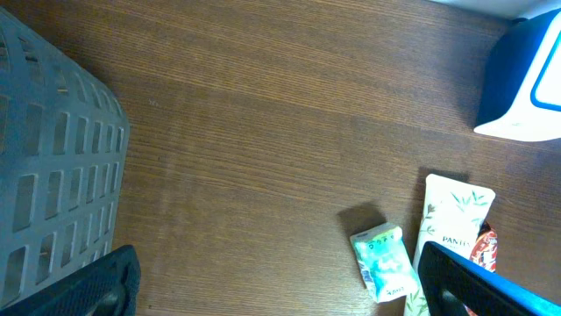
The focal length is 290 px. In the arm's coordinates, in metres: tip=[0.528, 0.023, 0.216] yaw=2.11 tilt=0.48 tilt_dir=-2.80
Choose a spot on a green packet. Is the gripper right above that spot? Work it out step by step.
Green packet: pixel (390, 277)
Where the gripper would land: (259, 190)
Gap right in the picture ≈ 0.138 m
Gap up in the picture ≈ -0.087 m
Picture right, in the arm's axes = (cos(yaw), sin(yaw)) = (cos(2.11), sin(2.11)) = (-0.513, 0.858)
Picture up, in the arm's axes = (-sin(yaw), cos(yaw)) = (-0.858, -0.513)
Move = gap right × picture right + gap up × picture up = 0.138 × (-0.513, 0.858) + (-0.087) × (-0.858, -0.513) = (0.004, 0.163) m
New position = tip + move = (0.528, 0.023) + (0.004, 0.163) = (0.532, 0.186) m
Length of the move = √(0.004² + 0.163²) = 0.163 m
Lined up (within 0.02 m)? 0.163 ≥ 0.02, so no
